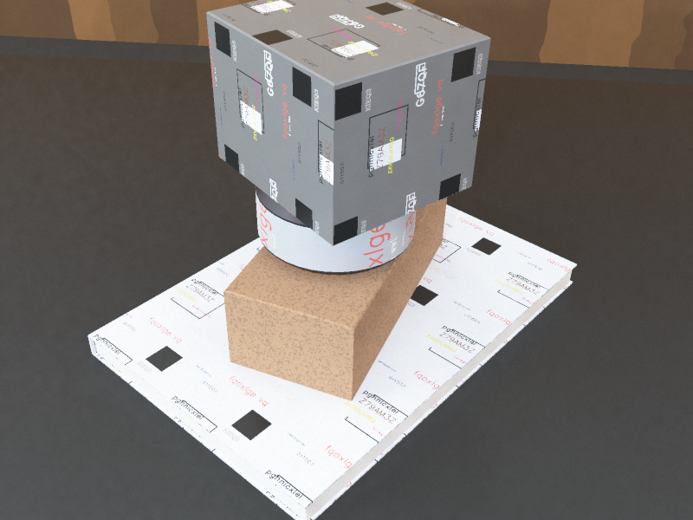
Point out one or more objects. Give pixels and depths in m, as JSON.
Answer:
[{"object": "box", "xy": [346, 107], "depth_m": 0.326}]

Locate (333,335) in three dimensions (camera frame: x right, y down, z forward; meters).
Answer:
(-0.006, 0.036, 0.380)

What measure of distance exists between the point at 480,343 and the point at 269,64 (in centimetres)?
19.2

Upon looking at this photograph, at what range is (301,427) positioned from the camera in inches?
15.26

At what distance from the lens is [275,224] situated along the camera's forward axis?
0.396 m

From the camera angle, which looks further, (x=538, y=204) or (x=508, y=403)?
(x=538, y=204)

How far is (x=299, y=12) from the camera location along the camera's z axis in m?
0.381

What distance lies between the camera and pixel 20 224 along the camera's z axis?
0.549 meters

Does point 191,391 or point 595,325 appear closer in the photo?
point 191,391

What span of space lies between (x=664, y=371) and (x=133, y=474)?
0.291 metres

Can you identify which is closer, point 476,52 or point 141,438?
point 476,52

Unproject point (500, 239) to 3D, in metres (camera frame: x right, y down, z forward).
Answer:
(0.101, -0.013, 0.519)

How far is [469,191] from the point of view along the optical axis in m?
0.596

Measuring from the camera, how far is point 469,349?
0.434 meters

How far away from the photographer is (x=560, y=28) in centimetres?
248.1

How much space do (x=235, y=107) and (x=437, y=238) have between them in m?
0.165

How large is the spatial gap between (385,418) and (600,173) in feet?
1.061

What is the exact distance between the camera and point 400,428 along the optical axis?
0.399m
